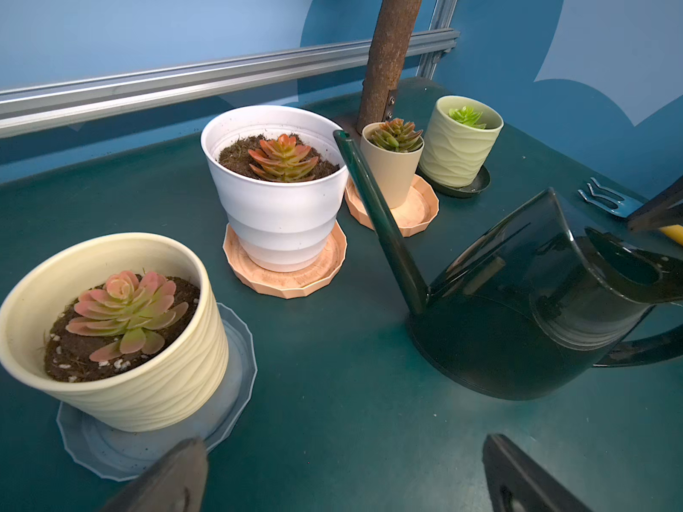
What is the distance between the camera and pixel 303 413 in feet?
0.773

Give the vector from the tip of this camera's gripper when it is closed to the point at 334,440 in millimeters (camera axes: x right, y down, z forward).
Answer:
(-7, 86, 134)

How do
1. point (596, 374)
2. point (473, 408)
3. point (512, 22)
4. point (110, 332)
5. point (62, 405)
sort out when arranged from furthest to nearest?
point (512, 22)
point (596, 374)
point (473, 408)
point (62, 405)
point (110, 332)

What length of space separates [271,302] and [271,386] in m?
0.080

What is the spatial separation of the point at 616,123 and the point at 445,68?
36.8cm

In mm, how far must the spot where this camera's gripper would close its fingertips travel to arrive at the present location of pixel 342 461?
158

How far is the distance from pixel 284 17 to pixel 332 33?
0.328 feet

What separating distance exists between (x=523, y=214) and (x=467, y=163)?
27.2 cm

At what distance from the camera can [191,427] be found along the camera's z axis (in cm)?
21.1

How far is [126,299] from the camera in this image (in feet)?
0.597

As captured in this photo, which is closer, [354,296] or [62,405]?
[62,405]

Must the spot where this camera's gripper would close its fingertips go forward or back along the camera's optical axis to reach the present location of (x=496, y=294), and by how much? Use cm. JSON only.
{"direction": "forward", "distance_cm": 11.0}

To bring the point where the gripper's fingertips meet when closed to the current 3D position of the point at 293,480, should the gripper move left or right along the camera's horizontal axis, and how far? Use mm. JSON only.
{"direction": "left", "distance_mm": 37}

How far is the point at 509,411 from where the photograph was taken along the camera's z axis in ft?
0.851

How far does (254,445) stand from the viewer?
8.53 inches

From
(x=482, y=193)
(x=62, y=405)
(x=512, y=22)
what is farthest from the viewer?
(x=512, y=22)

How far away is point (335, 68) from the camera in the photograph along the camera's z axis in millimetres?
530

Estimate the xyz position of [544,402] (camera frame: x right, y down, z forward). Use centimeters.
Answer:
(19.8, 13.5, 27.0)

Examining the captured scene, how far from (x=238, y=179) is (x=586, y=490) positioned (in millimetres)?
373

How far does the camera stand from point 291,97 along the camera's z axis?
545 millimetres

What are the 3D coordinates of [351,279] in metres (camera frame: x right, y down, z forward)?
(0.012, 0.027, 0.330)

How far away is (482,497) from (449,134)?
1.312 feet

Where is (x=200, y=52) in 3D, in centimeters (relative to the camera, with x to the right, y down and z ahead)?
(-19.8, -26.7, 42.3)

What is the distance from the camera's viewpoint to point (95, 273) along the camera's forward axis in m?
0.194

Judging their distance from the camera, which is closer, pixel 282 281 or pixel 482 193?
pixel 282 281

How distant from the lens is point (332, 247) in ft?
1.113

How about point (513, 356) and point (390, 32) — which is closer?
point (513, 356)
